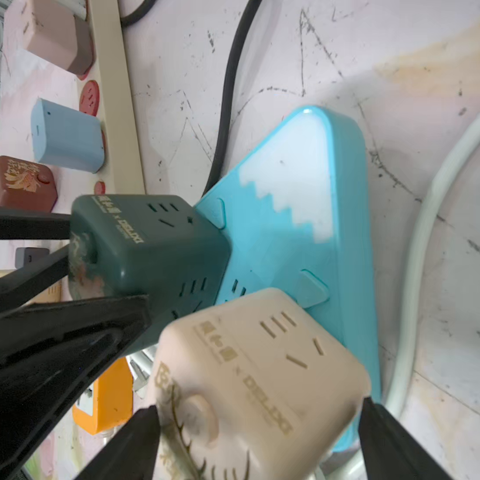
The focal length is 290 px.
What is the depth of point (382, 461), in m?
0.080
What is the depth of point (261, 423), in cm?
7.4
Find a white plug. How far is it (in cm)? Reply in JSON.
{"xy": [258, 389], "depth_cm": 8.1}
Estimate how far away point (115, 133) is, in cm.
25.6
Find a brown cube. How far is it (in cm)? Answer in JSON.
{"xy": [23, 187], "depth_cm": 35.0}
